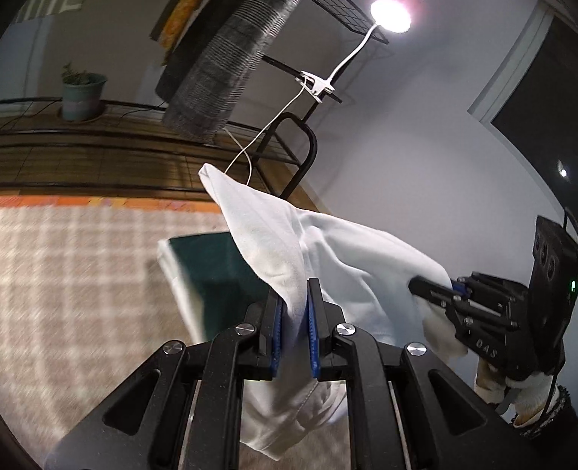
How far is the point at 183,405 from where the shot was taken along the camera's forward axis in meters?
0.05

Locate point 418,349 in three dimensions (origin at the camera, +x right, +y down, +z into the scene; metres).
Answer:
(0.046, 0.042, 0.067)

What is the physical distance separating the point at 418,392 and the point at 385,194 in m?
1.14

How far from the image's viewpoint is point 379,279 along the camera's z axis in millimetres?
177

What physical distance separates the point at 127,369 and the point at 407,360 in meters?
0.22

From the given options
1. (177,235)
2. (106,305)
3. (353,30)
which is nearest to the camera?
(106,305)

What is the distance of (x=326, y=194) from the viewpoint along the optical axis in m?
1.35

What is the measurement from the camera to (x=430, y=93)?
814mm

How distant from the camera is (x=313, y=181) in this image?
1427 millimetres

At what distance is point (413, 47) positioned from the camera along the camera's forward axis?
2.675 ft

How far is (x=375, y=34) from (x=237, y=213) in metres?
0.85

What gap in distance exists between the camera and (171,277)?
21.7 centimetres

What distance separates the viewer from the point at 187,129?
419mm

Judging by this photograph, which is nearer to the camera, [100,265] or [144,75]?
[100,265]

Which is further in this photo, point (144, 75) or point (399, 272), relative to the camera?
point (144, 75)

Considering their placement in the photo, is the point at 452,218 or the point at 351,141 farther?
the point at 351,141

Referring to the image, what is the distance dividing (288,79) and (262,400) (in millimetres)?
1424

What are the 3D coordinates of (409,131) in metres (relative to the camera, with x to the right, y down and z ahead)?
(0.583, -0.492, 0.934)

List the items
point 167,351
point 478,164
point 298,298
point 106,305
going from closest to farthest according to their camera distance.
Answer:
point 167,351, point 298,298, point 106,305, point 478,164

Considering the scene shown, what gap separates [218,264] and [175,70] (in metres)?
0.51

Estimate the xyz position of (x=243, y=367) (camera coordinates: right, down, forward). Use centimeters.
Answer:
(-1.6, 4.4, 6.8)

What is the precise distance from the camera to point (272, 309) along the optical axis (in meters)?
0.10

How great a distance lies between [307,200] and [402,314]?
121.8cm
